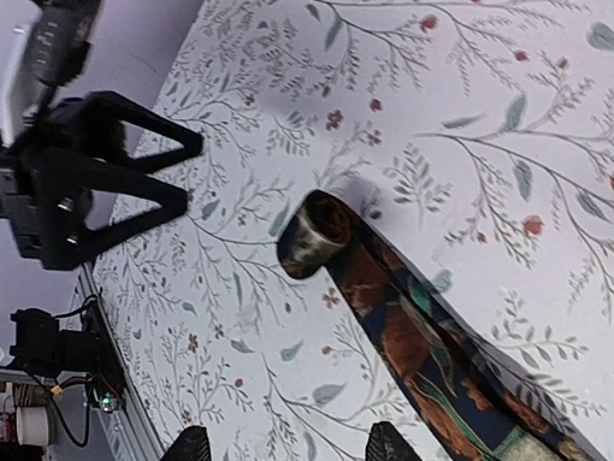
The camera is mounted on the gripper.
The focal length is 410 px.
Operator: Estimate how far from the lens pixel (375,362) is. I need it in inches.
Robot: 9.7in.
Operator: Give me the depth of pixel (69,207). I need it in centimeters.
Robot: 19.0cm.
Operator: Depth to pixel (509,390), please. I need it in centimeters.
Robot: 18.4cm.
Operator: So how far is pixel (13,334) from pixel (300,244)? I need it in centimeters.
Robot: 44.1cm.
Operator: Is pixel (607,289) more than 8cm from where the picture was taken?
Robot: Yes.
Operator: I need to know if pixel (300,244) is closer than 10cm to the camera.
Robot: No.
